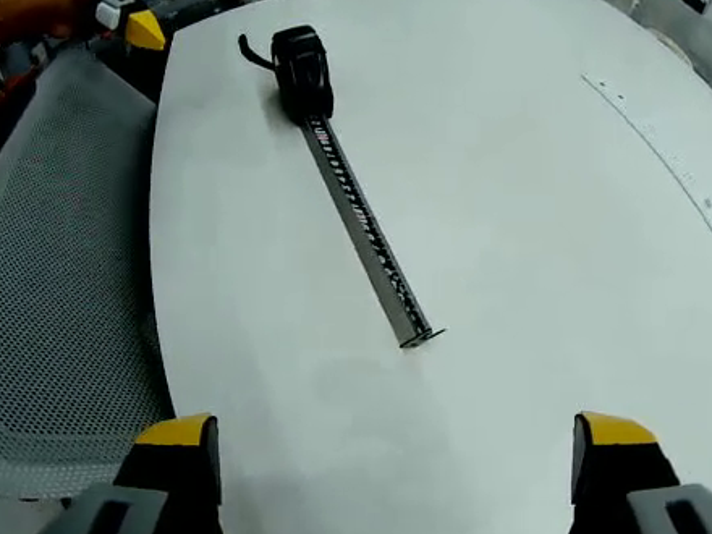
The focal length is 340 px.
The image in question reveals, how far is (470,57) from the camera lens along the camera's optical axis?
368mm

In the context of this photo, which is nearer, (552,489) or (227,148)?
(552,489)

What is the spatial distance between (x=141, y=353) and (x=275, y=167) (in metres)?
0.200

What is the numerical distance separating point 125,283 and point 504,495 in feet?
1.118

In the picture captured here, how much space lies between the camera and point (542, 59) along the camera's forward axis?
1.232 ft

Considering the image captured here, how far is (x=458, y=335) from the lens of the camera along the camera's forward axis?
0.730ft

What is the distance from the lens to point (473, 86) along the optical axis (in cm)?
33.7

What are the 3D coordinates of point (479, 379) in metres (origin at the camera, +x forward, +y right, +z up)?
(0.209, 0.081, -0.076)

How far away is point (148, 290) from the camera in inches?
10.60

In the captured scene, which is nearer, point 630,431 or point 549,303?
point 630,431

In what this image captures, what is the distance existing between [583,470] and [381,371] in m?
0.154

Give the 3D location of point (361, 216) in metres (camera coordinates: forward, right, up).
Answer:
(0.258, 0.004, 0.039)

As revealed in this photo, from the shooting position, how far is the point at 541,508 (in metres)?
0.164

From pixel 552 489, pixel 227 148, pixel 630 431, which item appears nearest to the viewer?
pixel 630 431

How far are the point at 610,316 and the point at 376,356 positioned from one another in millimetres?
191

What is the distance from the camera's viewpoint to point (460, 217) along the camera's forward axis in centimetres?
26.2

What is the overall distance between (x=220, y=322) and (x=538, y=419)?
23.4 cm

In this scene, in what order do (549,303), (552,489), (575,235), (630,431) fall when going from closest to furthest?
(630,431)
(552,489)
(549,303)
(575,235)

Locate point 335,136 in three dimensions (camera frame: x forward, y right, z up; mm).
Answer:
(298, -21, 119)

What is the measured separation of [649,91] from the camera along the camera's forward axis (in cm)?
36.1

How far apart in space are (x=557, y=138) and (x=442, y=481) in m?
0.341

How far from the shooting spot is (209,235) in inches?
10.53

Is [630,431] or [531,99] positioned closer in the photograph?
[630,431]
